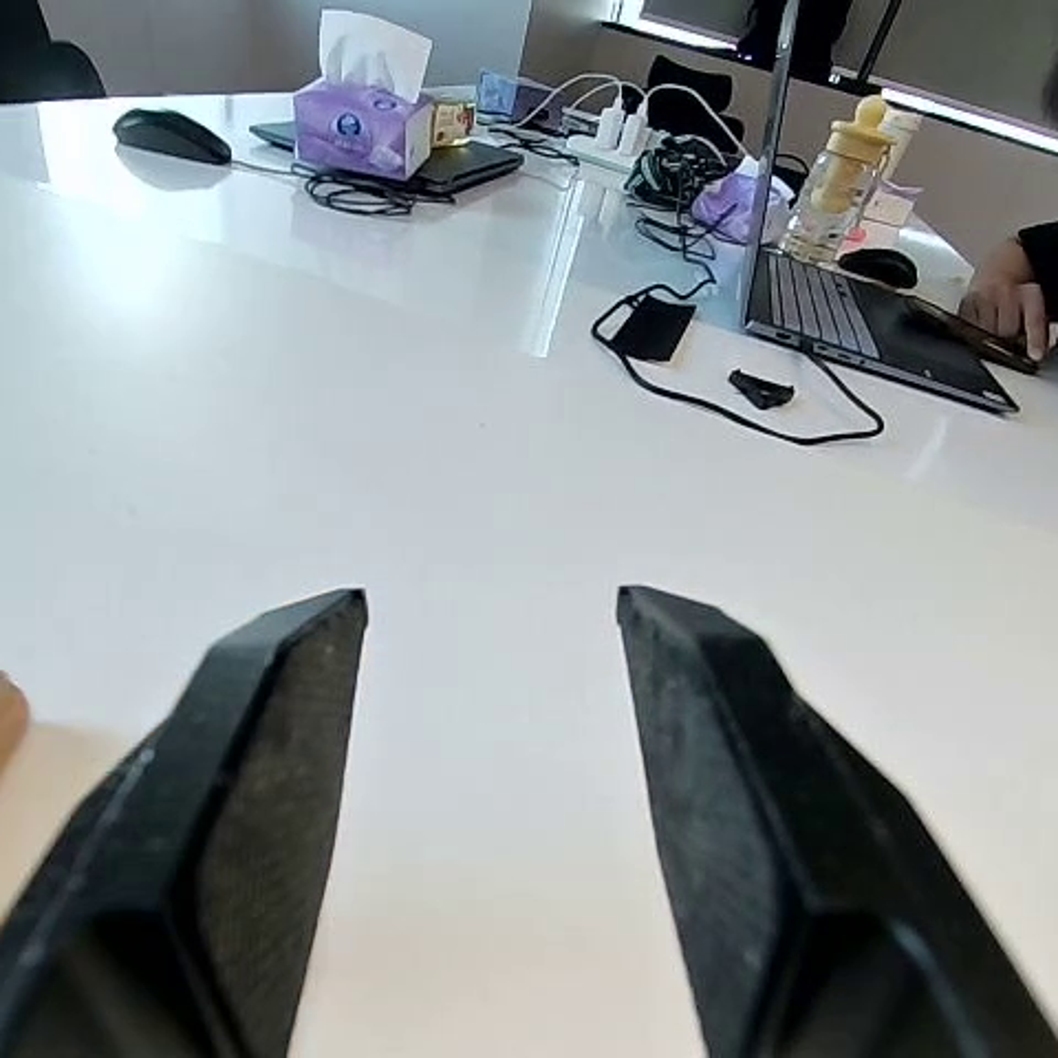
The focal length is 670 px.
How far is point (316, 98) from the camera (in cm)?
62.6
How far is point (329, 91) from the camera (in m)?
0.62
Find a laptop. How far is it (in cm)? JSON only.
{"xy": [463, 166], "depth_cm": 74.2}
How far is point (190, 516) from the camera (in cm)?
25.6
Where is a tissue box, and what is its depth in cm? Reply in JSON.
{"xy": [349, 126], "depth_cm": 63.3}
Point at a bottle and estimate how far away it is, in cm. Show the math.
Pixel: (834, 197)
Edges: (814, 166), (872, 193)
Apparent span = √((872 - 814)² + (193 - 166)²) = 64 px
Actual span ≈ 7.4 cm
Depth = focal length · actual span / apparent span = 670 · 7.4 / 64 = 77.5 cm
